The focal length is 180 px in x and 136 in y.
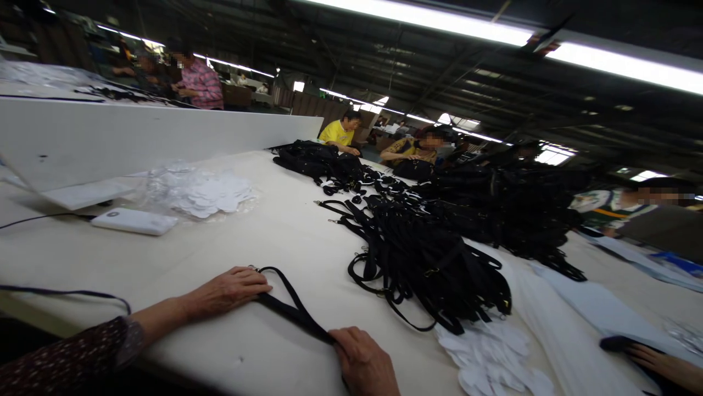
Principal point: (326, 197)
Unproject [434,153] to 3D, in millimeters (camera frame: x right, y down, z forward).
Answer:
(985, -528, 1608)

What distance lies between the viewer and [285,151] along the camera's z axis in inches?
41.60

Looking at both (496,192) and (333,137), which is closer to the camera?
(496,192)

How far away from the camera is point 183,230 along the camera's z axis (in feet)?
1.579

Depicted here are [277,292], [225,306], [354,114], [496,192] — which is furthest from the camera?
[354,114]

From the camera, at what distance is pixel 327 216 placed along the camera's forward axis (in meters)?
0.722

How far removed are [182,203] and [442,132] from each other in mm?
1737

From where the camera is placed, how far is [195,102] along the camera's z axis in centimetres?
192.0

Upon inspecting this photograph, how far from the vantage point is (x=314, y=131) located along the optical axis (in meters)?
1.564

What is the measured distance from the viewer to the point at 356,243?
61.6 cm

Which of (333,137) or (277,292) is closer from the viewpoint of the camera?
(277,292)

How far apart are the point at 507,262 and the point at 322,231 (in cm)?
82.0

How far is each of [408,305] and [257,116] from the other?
1.090m

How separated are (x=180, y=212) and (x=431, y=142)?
70.24 inches

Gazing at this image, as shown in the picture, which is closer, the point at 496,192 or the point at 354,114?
the point at 496,192

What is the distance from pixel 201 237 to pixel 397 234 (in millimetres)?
607

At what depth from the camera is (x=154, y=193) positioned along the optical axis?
482 mm

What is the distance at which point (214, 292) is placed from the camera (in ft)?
1.072

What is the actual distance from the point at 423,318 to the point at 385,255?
7.90 inches

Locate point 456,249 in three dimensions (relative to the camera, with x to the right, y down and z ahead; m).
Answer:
(0.383, 0.206, 0.518)

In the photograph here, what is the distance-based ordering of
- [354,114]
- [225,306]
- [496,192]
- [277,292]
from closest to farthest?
[225,306]
[277,292]
[496,192]
[354,114]

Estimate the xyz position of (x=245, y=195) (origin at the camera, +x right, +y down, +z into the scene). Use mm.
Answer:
(-310, -11, 674)

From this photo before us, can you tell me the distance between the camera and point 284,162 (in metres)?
1.034
